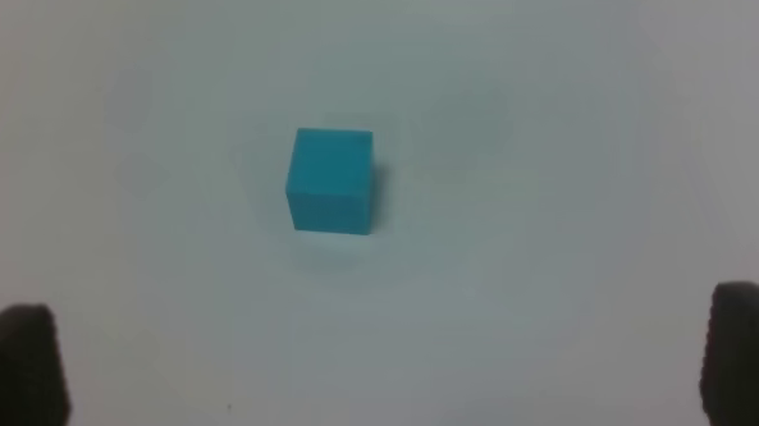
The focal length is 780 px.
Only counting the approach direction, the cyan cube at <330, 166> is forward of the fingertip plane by twenty-five centimetres.
